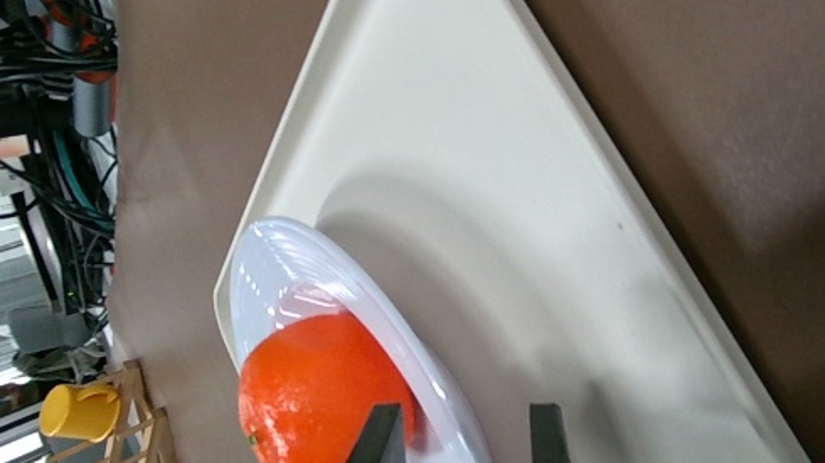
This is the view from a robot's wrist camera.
Is the fingertip distance to the orange shorter than 0.2 m? Answer yes or no.
Answer: yes
